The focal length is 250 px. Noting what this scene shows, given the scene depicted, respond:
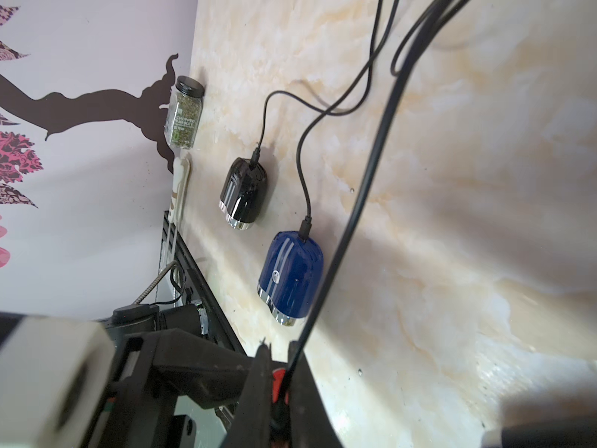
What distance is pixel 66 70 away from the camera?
0.399 metres

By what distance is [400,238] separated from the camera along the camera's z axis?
0.552 ft

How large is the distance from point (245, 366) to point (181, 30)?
0.589 metres

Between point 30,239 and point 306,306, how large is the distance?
59.1 cm

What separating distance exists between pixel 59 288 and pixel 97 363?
0.654 meters

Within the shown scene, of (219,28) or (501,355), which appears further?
(219,28)

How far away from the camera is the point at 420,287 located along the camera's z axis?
0.525 ft

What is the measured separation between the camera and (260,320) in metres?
0.291

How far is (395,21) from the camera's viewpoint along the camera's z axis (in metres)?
0.165

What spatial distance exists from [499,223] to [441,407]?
102 mm

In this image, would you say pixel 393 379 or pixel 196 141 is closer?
pixel 393 379

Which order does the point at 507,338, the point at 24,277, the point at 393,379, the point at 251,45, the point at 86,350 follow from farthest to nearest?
1. the point at 24,277
2. the point at 251,45
3. the point at 393,379
4. the point at 507,338
5. the point at 86,350

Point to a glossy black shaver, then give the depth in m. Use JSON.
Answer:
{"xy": [243, 198], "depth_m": 0.261}

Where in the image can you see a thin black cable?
(358, 201)

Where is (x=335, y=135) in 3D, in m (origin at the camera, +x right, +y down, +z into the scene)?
(0.029, -0.067, 0.204)

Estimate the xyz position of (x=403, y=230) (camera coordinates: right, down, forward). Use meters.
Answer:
(0.066, 0.004, 0.166)

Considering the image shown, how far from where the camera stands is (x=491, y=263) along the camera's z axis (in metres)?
0.134

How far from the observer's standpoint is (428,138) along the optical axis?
6.04 inches

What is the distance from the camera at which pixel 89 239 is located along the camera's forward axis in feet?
1.723
